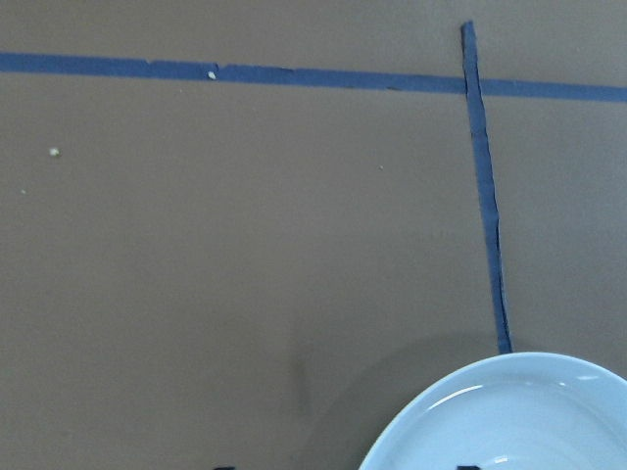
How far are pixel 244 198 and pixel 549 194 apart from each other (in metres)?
0.171

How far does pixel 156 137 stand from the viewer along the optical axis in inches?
8.66

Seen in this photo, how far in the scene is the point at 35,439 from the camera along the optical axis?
19.3 cm

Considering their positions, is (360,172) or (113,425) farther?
(360,172)

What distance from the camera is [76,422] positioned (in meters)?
0.197

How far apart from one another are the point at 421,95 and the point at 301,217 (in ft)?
0.319

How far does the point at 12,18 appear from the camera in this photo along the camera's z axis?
0.214 meters

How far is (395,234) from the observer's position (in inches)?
9.33

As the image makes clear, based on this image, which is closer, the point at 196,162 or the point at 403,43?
the point at 196,162

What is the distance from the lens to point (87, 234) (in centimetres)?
20.8

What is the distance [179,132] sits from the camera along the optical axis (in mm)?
222

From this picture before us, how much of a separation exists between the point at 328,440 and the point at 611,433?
144 mm

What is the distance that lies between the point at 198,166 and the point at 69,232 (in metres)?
0.065

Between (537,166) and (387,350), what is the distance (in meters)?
0.136

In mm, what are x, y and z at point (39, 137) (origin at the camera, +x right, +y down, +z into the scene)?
(-127, -46, 210)

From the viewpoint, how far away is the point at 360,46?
0.247 metres

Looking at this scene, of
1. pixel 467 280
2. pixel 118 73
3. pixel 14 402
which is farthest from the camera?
pixel 467 280

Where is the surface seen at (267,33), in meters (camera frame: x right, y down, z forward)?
(-0.024, -0.107, 0.238)

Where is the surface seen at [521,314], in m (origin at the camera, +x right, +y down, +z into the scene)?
(0.112, 0.042, 0.245)

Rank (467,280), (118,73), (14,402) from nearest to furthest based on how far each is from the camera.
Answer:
(14,402) < (118,73) < (467,280)

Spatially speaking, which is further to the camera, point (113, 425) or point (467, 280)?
point (467, 280)

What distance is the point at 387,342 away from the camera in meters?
0.229
